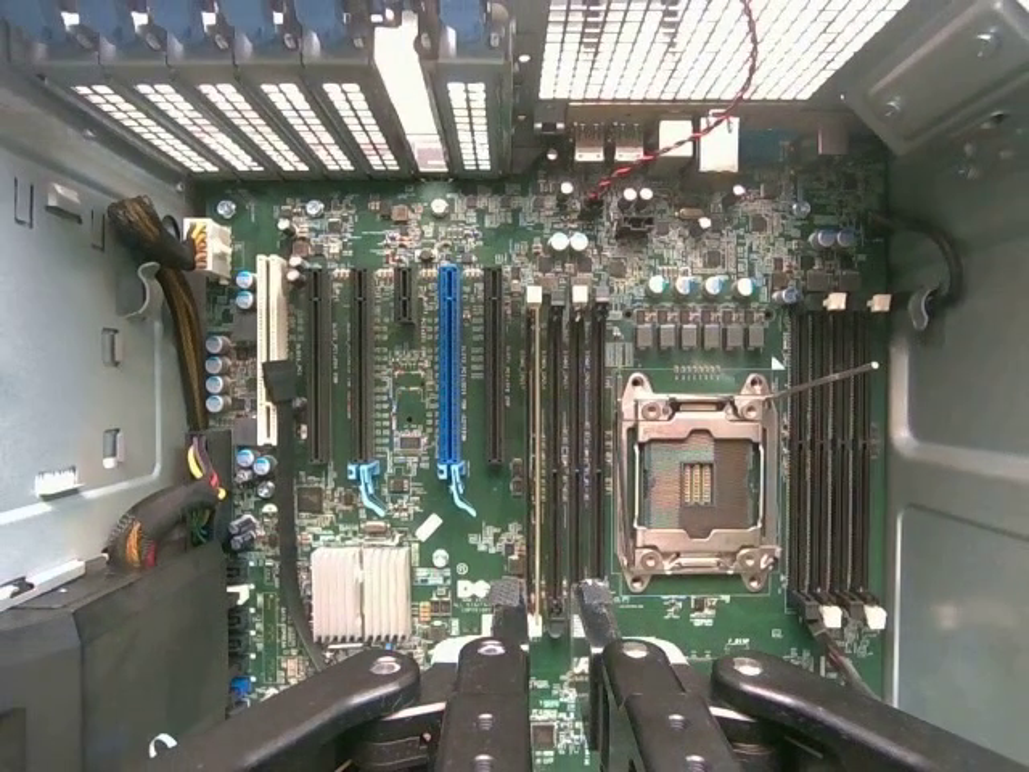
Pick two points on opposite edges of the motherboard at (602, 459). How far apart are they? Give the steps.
Physical span ≈ 30.7 cm
Edge pixels: (236, 490), (881, 436)
Span in the image = √((881 − 236)² + (490 − 436)²) = 647 px
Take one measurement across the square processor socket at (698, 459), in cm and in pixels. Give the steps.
Physical span ≈ 8.3 cm
Edge pixels: (698, 394), (698, 573)
Span in the image = 573 − 394 = 179 px
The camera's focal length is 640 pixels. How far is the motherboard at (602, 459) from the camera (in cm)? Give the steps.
Distance = focal length × physical span ÷ span in the image = 640 × 30.7 ÷ 647 = 30.4 cm
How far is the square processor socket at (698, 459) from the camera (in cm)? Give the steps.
Distance = focal length × physical span ÷ span in the image = 640 × 8.3 ÷ 179 = 29.7 cm
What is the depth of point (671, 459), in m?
0.295
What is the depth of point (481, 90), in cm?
20.7
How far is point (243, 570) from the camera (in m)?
0.295
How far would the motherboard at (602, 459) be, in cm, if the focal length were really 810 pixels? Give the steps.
Distance = focal length × physical span ÷ span in the image = 810 × 30.7 ÷ 647 = 38.4 cm
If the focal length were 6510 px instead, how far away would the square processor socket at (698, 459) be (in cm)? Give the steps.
Distance = focal length × physical span ÷ span in the image = 6510 × 8.3 ÷ 179 = 301.9 cm
